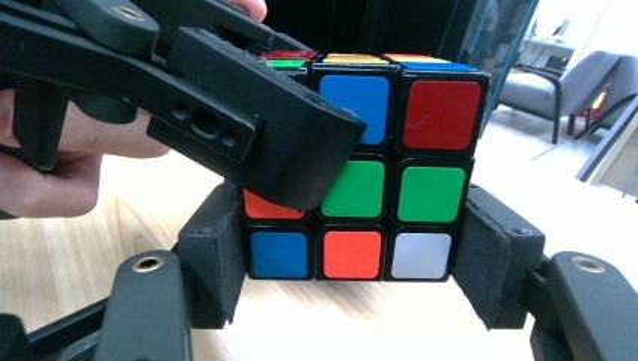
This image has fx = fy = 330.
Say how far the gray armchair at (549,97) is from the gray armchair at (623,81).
Roughly 74.5 centimeters in a straight line.

